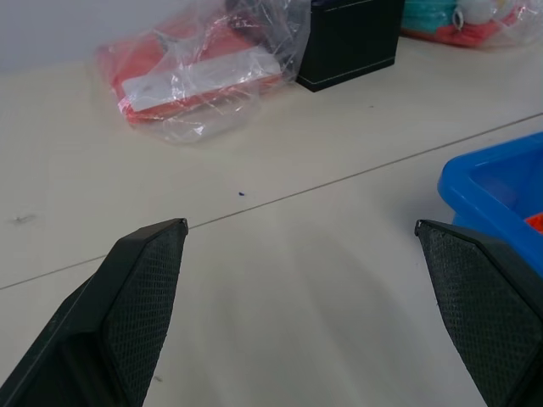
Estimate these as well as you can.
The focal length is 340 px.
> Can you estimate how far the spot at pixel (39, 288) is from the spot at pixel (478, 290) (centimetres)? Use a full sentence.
Going straight from the spot at pixel (478, 290) to the spot at pixel (39, 288) covers 22.7 cm.
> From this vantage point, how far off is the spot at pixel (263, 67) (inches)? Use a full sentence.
In camera coordinates, the spot at pixel (263, 67) has a depth of 11.8 in.
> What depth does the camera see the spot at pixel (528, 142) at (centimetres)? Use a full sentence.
Along the camera's viewing axis, the spot at pixel (528, 142) is 16.6 cm out.
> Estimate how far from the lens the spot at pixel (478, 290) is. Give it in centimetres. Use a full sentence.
The estimated depth of the spot at pixel (478, 290) from the camera is 7.3 cm.
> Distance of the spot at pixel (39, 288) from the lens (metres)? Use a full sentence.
Seen from the camera, the spot at pixel (39, 288) lies at a depth of 0.200 m.
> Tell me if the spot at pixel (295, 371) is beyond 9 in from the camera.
No
